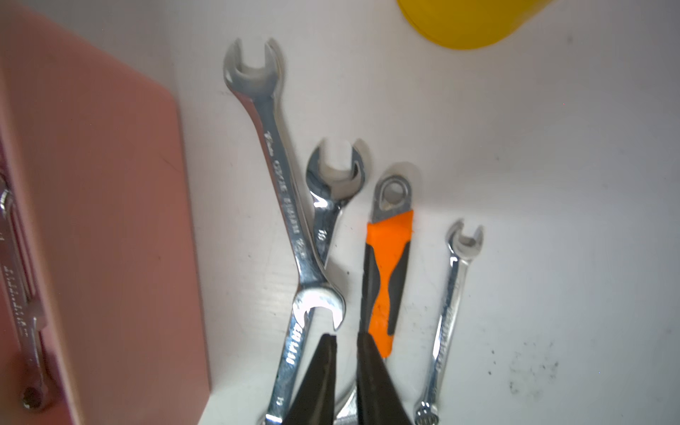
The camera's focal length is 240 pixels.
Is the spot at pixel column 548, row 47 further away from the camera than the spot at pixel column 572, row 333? no
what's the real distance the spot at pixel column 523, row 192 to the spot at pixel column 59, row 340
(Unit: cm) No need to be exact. 24
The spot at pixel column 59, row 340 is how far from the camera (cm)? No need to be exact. 8
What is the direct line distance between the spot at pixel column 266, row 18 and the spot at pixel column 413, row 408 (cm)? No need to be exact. 28
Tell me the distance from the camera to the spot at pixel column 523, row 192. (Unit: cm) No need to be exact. 16
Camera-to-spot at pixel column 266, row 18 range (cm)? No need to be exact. 14
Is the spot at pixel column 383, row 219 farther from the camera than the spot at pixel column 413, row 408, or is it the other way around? spot at pixel column 413, row 408
